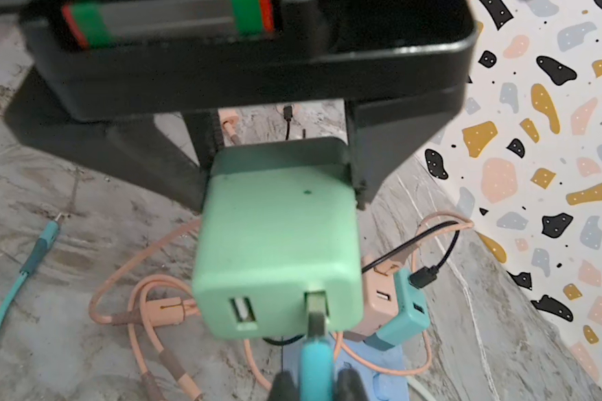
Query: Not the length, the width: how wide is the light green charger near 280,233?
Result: Something like 0.039 m.
